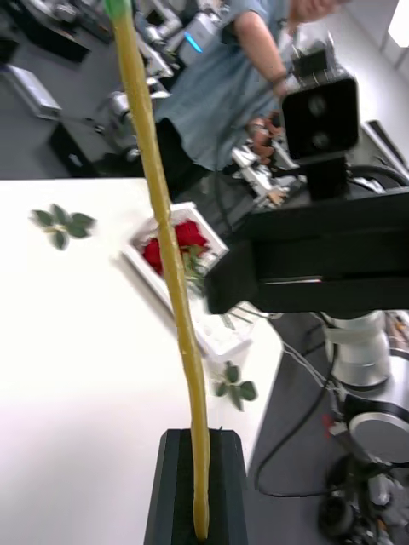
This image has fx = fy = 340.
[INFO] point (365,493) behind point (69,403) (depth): 60.1 inches.
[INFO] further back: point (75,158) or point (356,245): Point (75,158).
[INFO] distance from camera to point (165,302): 29.3 inches.
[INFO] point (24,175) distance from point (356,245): 82.4 inches.
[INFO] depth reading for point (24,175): 74.0 inches.
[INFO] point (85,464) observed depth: 17.1 inches.
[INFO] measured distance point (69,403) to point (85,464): 3.3 inches.
